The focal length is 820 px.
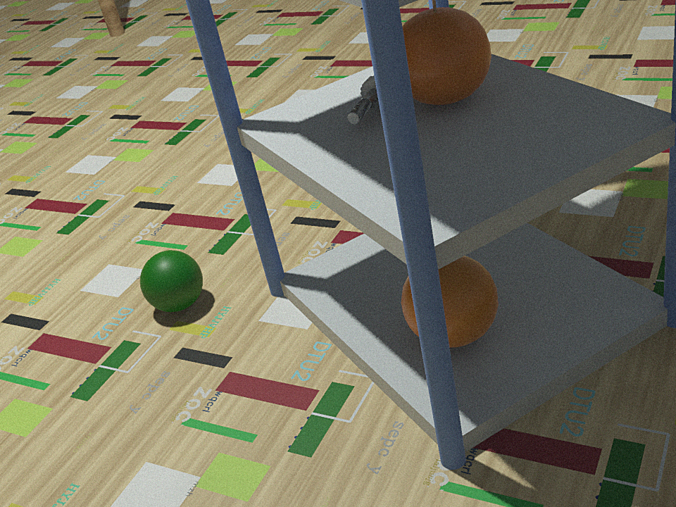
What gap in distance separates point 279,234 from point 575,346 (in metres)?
0.347

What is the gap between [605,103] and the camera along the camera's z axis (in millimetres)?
571

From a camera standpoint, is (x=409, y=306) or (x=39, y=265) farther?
(x=39, y=265)

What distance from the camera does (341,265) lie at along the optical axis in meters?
0.743

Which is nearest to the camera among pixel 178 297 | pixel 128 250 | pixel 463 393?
pixel 463 393

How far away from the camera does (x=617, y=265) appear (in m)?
0.695

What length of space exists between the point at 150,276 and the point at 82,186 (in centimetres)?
34.9

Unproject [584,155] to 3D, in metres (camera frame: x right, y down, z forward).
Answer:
(0.155, -0.061, 0.517)

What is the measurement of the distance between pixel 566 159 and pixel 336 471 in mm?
259

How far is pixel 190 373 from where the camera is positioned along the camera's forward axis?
683mm

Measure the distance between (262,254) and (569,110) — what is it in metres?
0.293

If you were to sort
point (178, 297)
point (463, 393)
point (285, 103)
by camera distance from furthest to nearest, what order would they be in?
point (178, 297), point (285, 103), point (463, 393)

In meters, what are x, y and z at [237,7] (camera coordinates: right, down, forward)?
(-0.189, -0.463, 1.547)

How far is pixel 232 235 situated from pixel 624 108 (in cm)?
43.3

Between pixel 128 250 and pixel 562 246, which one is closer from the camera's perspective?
pixel 562 246

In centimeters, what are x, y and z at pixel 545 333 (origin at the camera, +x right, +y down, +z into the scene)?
(15.6, 6.0, 61.8)

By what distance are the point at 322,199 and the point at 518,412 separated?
0.201 m

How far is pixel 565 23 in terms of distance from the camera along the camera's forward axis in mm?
1170

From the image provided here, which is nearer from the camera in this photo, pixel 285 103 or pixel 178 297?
pixel 285 103

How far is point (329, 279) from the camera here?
730 millimetres

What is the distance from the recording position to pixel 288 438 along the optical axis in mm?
601

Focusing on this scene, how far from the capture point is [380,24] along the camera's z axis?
0.381 meters

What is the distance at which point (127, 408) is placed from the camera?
2.173ft
